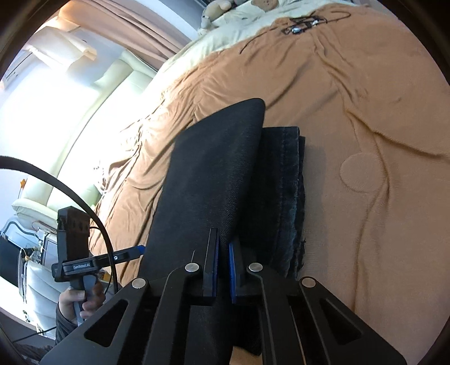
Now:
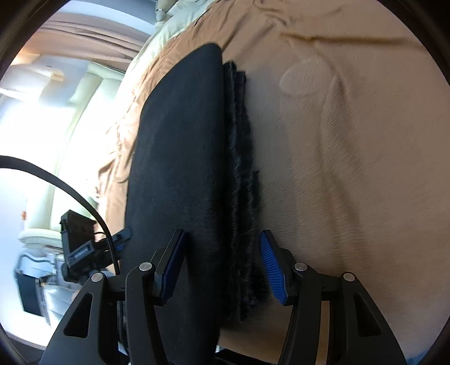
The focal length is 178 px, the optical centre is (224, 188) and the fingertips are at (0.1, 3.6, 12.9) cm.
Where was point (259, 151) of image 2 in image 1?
[310, 226]
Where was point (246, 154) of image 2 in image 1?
[299, 226]
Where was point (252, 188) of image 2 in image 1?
[299, 255]
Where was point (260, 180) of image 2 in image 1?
[307, 249]
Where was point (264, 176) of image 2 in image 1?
[311, 248]
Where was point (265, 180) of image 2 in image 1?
[311, 251]
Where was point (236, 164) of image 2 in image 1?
[293, 237]
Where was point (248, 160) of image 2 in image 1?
[300, 231]
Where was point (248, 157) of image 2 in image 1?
[300, 229]
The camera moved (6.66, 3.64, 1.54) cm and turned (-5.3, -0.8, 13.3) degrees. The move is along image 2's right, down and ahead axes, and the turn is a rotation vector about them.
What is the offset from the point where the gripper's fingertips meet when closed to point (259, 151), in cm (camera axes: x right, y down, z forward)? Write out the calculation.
Match in image 1: (310, 226)
Lens distortion: too large to triangulate
Estimated depth ≈ 14.6 cm
Right of the camera = (x - centre x) * depth / focal length = (259 - 224) * 14.6 / 178 = 2.9 cm
Down from the camera = (y - centre y) * depth / focal length = (151 - 188) * 14.6 / 178 = -3.0 cm
From the fingertips = (right, down, depth) - fingertips = (2.9, -3.0, 14.6) - (0.1, 3.6, 12.9) = (2.8, -6.6, 1.7) cm
Is that point where the fingertips would close? no
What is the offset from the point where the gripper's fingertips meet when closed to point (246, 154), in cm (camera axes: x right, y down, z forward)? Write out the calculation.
Match in image 1: (299, 226)
Lens distortion: too large to triangulate
Estimated depth ≈ 14.5 cm
Right of the camera = (x - centre x) * depth / focal length = (246 - 224) * 14.5 / 178 = 1.8 cm
Down from the camera = (y - centre y) * depth / focal length = (154 - 188) * 14.5 / 178 = -2.8 cm
From the fingertips = (right, down, depth) - fingertips = (1.8, -2.8, 14.5) - (0.1, 3.6, 12.9) = (1.7, -6.4, 1.6) cm
Is that point where the fingertips would close? no
